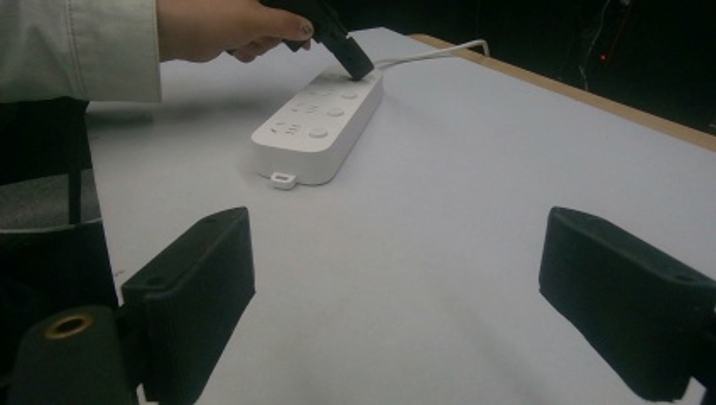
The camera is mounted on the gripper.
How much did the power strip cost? Can't tell from the photo.
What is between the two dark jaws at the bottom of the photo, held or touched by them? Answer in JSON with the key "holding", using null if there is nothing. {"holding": null}
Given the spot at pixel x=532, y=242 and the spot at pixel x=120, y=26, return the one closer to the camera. The spot at pixel x=532, y=242
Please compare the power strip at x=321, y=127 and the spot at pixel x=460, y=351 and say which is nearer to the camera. The spot at pixel x=460, y=351
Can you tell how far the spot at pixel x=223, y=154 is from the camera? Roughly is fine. 32 cm
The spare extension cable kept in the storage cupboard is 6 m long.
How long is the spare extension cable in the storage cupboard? The spare extension cable is 6 m long.
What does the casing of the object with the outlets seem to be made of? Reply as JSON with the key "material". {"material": "plastic"}
